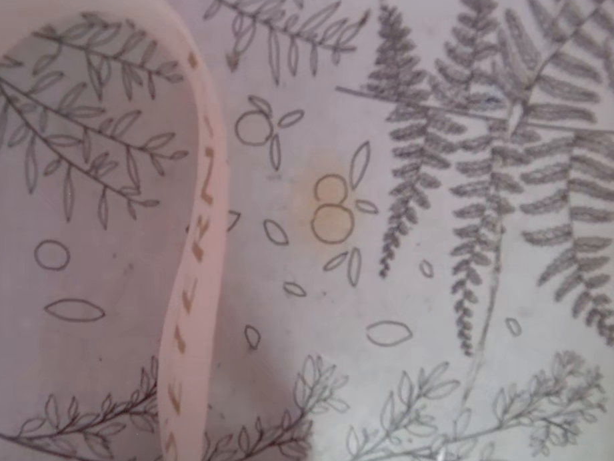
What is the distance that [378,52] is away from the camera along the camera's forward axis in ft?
0.302

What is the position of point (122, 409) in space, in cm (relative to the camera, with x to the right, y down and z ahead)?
(-3.9, 3.5, 8.7)

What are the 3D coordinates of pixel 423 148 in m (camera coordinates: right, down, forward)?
(0.022, -0.015, 0.099)

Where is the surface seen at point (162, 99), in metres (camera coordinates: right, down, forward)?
(-0.027, -0.023, 0.080)

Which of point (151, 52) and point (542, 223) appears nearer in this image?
point (151, 52)

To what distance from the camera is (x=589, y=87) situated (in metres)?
0.108

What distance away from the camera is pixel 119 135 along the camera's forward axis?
3.09 inches

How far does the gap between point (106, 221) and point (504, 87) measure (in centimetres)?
8.4

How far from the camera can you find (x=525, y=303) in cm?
11.3

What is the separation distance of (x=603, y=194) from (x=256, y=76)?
81 mm

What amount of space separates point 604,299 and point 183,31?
4.30 inches

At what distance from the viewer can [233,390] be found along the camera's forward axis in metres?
0.094

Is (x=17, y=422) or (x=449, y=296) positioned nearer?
(x=17, y=422)

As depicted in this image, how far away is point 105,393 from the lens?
85 millimetres

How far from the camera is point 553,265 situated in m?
0.114

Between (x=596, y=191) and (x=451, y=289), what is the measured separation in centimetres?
3.7

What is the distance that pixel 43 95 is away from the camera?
0.239ft

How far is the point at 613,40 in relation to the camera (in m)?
0.108

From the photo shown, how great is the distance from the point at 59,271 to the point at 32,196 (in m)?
0.014

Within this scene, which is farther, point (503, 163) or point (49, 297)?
point (503, 163)

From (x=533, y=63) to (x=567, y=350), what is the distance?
62mm
